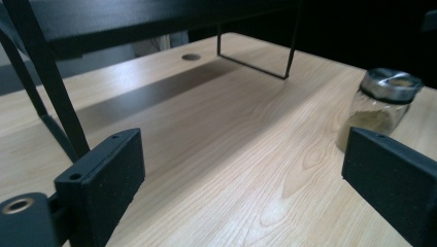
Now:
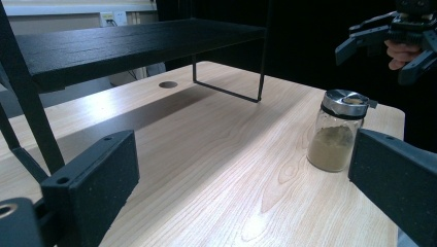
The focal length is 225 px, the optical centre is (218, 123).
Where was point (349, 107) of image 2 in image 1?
[394, 90]
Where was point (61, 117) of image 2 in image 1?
[85, 87]
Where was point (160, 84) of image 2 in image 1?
[183, 57]
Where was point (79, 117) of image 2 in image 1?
[103, 88]
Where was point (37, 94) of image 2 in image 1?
[54, 62]
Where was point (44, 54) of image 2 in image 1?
[63, 19]
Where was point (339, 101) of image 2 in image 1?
[383, 82]
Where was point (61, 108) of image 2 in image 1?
[85, 77]
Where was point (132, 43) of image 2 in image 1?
[154, 9]
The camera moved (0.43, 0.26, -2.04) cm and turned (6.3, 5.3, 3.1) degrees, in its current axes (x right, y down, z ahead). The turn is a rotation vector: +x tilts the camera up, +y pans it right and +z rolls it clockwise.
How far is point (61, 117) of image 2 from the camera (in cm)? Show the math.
Match in image 1: (85, 87)
Lens distortion: small
With the camera's turn undone = (85, 87) rotated by (-6.3, -5.3, -3.1) degrees = (56, 119)
Disparity in x = 56 - 61 = -5 px, too small to triangulate
Depth by eye ~ 50.9 cm
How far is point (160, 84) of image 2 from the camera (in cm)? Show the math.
Match in image 1: (183, 57)
Lens distortion: small
With the camera's turn undone = (183, 57) rotated by (-6.3, -5.3, -3.1) degrees = (160, 85)
Disparity in y = 85 - 84 = 1 px, too small to triangulate
Depth by eye ~ 72.0 cm
